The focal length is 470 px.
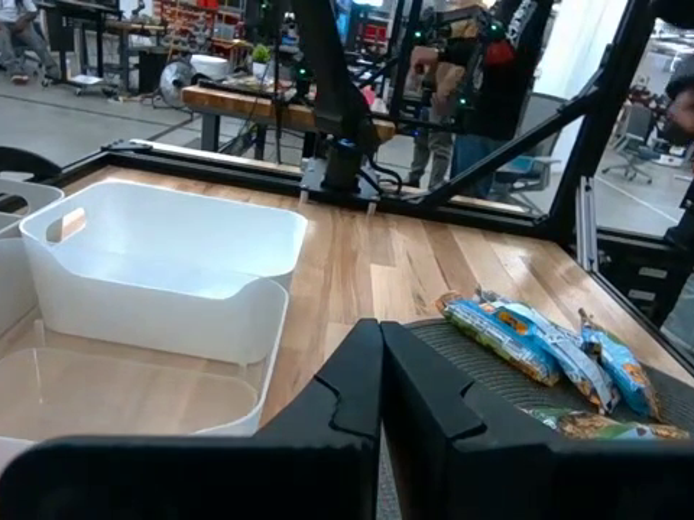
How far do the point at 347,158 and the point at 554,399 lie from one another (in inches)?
17.64

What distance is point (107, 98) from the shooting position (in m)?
3.72

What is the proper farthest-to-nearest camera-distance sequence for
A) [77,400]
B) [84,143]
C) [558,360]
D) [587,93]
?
1. [84,143]
2. [587,93]
3. [558,360]
4. [77,400]

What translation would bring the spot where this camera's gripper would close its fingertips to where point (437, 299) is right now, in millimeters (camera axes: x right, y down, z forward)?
(87, 22, 393)

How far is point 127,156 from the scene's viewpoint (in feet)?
2.26

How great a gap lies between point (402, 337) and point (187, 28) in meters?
4.10

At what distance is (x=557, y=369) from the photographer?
396 millimetres

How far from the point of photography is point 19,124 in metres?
2.84

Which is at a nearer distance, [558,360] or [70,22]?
[558,360]

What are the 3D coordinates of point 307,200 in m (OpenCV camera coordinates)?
(-0.060, -0.090, 0.702)

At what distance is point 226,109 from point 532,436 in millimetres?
1342

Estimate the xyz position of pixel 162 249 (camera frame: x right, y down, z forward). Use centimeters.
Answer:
(-17.9, -1.0, 45.2)

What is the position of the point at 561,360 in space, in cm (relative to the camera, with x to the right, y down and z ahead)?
(17.9, 8.4, 38.9)

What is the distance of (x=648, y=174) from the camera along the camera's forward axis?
2.99m

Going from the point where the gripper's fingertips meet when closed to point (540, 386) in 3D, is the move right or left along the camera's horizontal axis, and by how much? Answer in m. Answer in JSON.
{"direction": "right", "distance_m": 0.152}

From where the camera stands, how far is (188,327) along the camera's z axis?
1.096ft

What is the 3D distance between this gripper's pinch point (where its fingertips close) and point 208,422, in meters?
0.23

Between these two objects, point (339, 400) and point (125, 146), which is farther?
point (125, 146)

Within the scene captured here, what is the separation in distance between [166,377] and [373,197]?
0.45 meters

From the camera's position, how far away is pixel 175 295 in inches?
12.59

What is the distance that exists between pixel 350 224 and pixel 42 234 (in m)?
0.39

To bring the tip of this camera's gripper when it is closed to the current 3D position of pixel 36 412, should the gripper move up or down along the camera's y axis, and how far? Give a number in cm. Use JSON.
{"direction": "down", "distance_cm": 7.3}

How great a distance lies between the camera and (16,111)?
3105 millimetres

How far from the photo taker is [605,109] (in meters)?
0.60

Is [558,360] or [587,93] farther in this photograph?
[587,93]

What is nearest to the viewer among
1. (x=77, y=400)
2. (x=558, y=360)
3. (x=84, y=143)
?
(x=77, y=400)

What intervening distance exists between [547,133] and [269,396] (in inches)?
20.62
